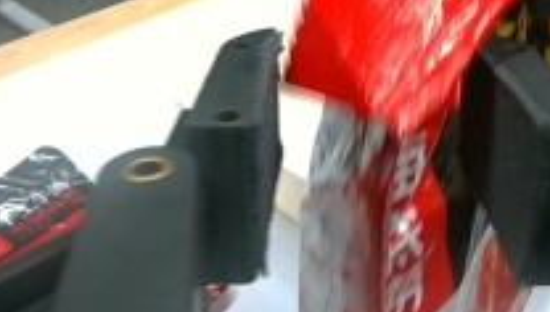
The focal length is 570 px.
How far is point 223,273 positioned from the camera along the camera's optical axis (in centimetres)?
9.2

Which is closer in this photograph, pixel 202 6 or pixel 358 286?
pixel 358 286

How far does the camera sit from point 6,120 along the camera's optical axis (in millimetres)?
431

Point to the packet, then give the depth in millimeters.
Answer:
[397, 236], 123 millimeters

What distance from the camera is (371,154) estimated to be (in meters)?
0.116

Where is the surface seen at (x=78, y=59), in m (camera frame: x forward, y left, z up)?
(0.500, 0.166, 0.083)

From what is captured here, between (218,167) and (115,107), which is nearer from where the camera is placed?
(218,167)

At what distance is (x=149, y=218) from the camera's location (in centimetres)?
7.0

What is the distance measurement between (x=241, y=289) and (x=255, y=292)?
0.010 meters

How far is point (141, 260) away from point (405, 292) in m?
0.083

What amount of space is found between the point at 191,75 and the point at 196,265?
1.450ft

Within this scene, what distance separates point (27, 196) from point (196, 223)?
321 mm

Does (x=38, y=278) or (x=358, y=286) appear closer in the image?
(x=38, y=278)

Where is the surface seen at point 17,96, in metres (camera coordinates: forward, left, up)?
(0.454, 0.195, 0.046)

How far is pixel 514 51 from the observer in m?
0.108

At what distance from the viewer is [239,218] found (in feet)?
0.289

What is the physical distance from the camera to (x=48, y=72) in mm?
481

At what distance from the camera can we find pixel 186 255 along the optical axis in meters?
0.064
